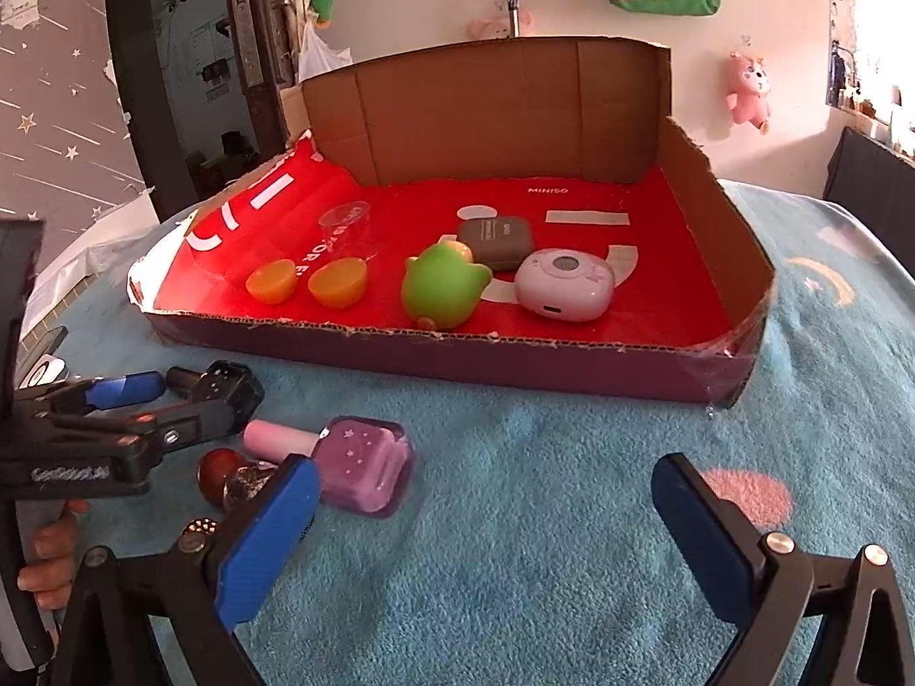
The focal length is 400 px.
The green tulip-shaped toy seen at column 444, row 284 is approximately 4.3 cm in width.
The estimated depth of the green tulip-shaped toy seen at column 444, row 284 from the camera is 19.1 cm.
